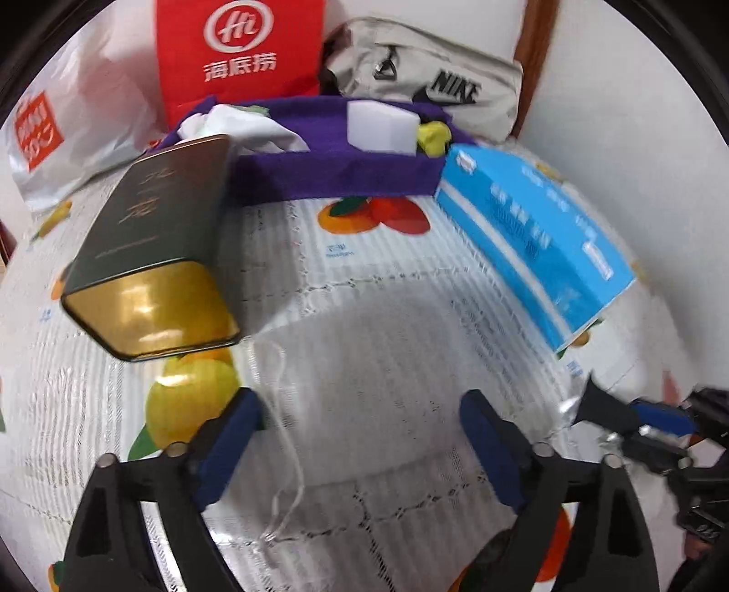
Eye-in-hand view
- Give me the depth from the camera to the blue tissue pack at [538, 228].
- 13.4 centimeters
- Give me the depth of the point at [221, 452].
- 7.4 centimeters
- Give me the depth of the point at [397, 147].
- 21.6 centimeters
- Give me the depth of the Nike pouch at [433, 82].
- 28.9 centimeters
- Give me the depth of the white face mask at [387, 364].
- 13.4 centimeters
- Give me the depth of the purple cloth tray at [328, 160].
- 17.8 centimeters
